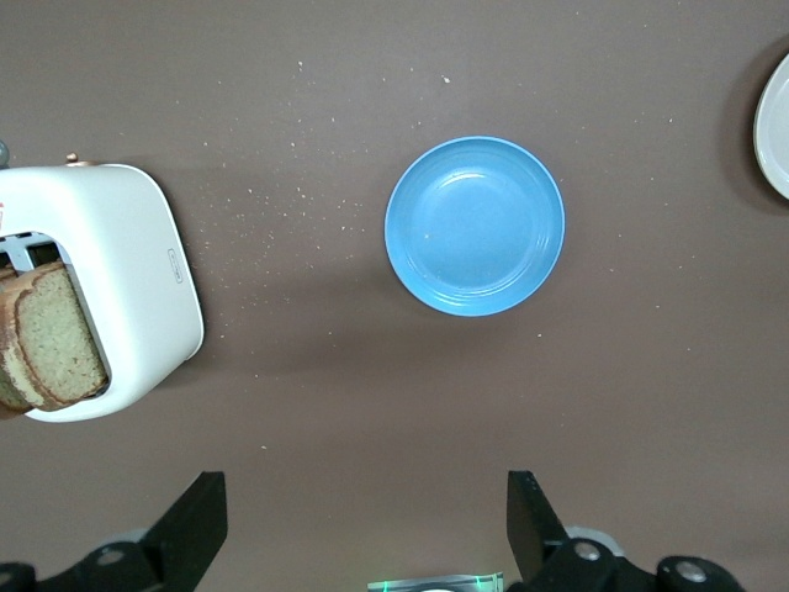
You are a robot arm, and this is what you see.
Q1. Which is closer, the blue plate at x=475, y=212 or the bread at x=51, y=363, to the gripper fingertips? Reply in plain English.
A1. the bread

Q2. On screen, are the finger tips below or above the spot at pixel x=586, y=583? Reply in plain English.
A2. In the photo, the finger tips are above the spot at pixel x=586, y=583.

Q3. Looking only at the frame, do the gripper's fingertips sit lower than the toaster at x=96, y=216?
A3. Yes.

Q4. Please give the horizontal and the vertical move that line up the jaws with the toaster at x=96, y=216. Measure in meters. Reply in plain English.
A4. 0.242 m left and 0.112 m up should do it.

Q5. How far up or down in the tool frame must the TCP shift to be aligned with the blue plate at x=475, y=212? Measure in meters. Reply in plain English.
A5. For the arm to point straight at the blue plate at x=475, y=212, its up/down shift in the end effector's frame is 0.128 m up.

